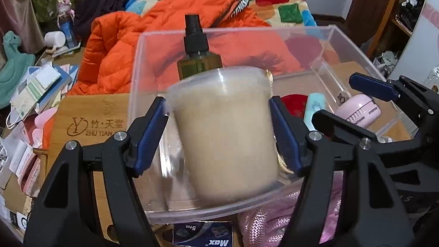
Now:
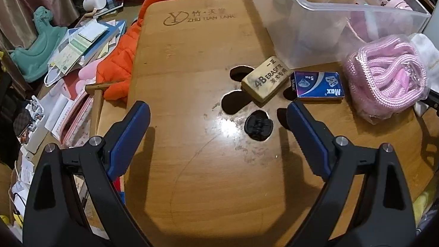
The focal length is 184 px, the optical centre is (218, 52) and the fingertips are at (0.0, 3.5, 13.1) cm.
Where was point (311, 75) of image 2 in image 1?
[194, 225]
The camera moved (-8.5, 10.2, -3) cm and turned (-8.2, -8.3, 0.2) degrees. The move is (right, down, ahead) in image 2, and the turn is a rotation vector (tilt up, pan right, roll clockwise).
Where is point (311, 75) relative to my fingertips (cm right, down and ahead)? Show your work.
Match in image 1: (194, 225)
Lens distortion: too large to triangulate
Estimated depth: about 14.6 cm
Right of the camera: about 8.2 cm
Down from the camera: about 2.0 cm
Offset = (right, down, depth) - fingertips = (8.2, 2.0, 14.6) - (0.0, 3.5, 13.1) = (8.2, -1.5, 1.5) cm
If I closed now, would that point be between the fingertips? no
